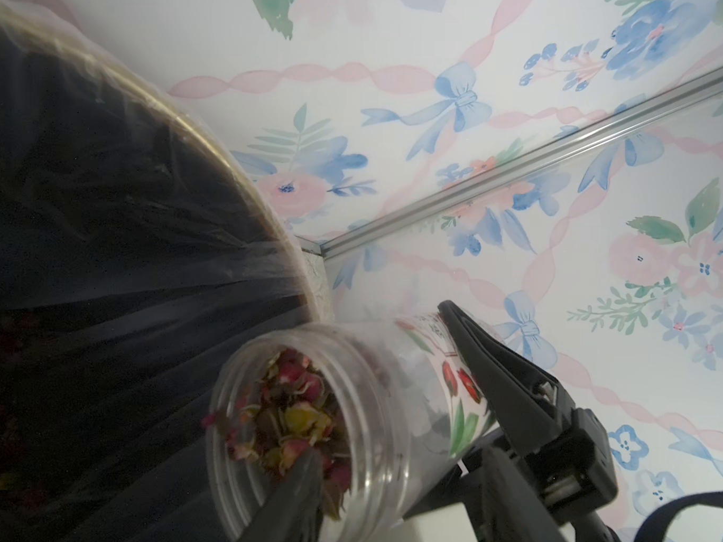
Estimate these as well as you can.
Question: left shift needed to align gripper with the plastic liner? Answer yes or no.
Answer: Yes.

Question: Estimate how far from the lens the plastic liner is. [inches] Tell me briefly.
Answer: Roughly 7.1 inches from the viewpoint.

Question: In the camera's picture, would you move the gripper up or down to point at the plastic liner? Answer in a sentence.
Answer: It's up.

